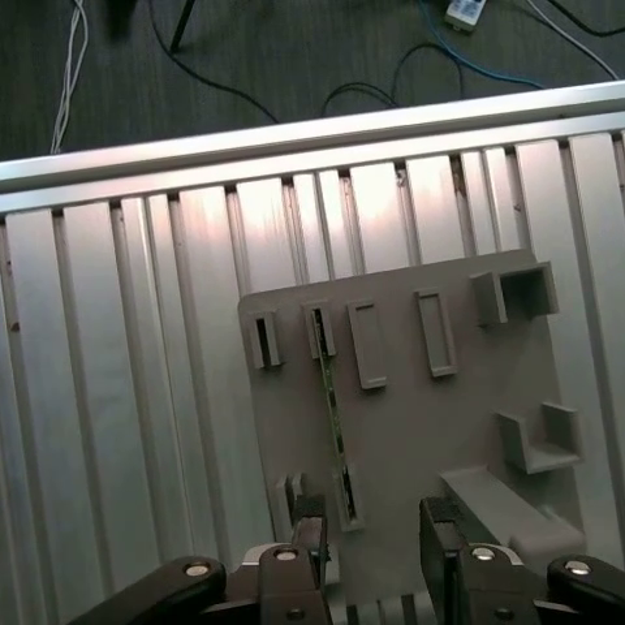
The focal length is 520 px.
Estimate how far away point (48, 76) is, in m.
1.18
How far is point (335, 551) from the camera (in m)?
0.34
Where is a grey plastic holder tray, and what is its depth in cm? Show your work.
Pixel: (452, 410)
Edges: (262, 456), (561, 405)
Apparent size = √((561 - 262)² + (456 - 405)²) = 303 px
Actual size ≈ 20.1 cm
Depth = focal length × actual size / apparent size = 520 × 20.1 / 303 = 34.5 cm
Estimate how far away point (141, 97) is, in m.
1.17
